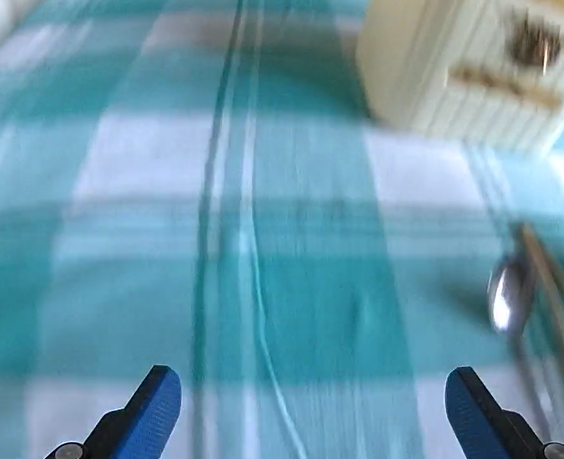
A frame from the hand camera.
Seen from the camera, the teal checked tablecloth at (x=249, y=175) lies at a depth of 22.7 cm.
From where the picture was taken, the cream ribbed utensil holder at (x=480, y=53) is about 20.2 cm away.
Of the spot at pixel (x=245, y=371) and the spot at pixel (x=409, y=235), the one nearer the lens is the spot at pixel (x=245, y=371).
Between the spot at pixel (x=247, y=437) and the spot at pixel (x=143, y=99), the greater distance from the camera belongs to the spot at pixel (x=143, y=99).
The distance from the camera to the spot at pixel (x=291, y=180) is 22.8 cm.
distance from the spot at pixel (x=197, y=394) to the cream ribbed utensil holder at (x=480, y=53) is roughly 24.0 cm
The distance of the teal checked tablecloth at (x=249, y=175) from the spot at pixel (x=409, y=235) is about 9.7 cm.
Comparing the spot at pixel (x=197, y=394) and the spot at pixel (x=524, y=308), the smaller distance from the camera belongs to the spot at pixel (x=197, y=394).
